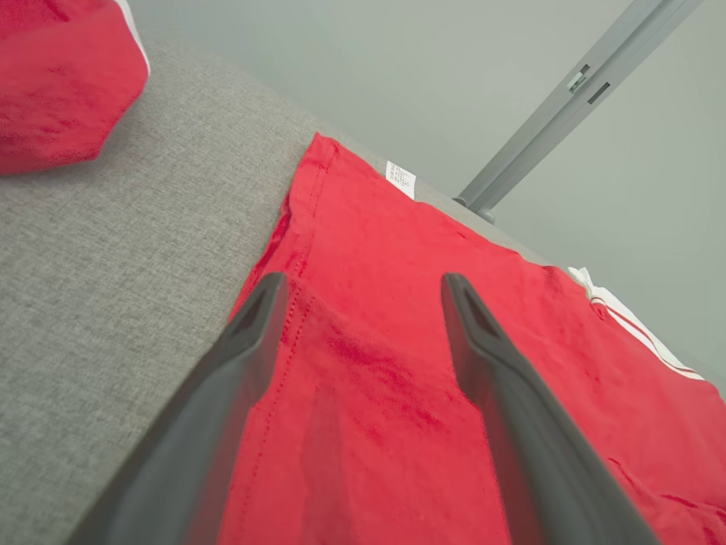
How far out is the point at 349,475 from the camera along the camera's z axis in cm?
13.2

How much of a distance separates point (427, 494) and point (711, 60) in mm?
698

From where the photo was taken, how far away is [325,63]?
56.9 centimetres

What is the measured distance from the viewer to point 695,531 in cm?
19.4

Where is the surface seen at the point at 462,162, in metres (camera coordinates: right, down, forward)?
(0.166, -0.183, 0.650)

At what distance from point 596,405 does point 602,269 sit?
0.627 m

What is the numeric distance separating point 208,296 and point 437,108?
1.807 ft

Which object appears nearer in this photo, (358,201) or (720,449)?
(358,201)

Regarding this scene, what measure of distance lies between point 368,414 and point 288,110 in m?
0.222

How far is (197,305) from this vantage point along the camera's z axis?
0.462ft

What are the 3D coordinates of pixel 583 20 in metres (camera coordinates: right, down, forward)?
(0.293, -0.334, 0.503)

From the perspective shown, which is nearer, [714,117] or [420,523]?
[420,523]

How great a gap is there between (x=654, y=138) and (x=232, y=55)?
660mm

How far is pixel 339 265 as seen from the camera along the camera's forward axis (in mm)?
190

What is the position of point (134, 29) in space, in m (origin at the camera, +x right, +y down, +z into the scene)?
(-0.100, -0.106, 0.161)

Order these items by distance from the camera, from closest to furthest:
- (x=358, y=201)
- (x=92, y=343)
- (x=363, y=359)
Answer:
(x=92, y=343) → (x=363, y=359) → (x=358, y=201)

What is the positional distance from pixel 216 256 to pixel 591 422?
215 millimetres

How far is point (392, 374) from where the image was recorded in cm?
16.2

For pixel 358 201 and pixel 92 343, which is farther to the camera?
pixel 358 201

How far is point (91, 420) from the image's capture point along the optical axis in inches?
4.12

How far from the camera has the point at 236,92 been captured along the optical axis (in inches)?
9.98

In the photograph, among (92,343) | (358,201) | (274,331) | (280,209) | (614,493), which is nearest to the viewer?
(614,493)

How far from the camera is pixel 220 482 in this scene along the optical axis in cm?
6.7
